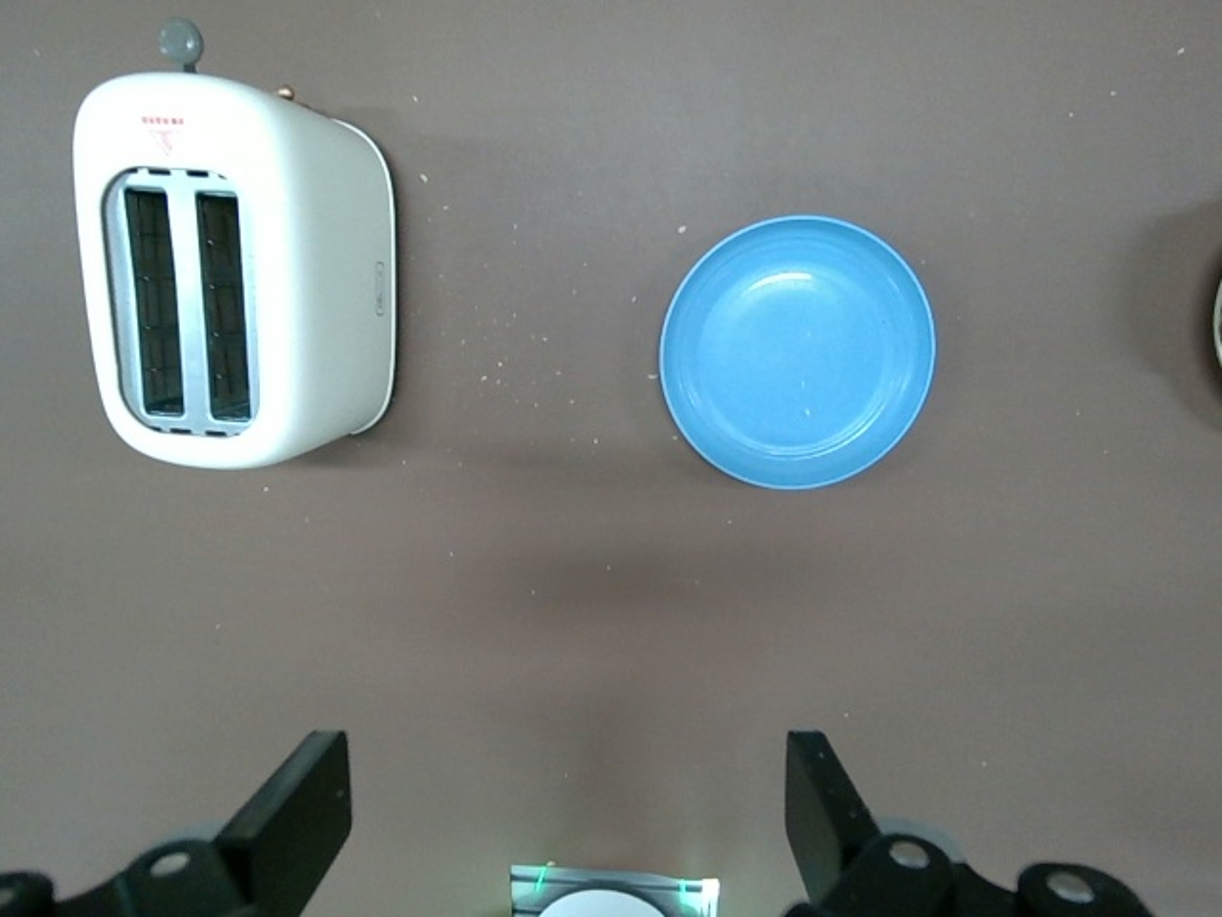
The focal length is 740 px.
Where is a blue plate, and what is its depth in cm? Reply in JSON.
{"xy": [799, 325], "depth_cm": 55.0}
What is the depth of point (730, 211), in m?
0.539
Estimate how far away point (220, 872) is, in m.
0.102
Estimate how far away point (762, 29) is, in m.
0.509
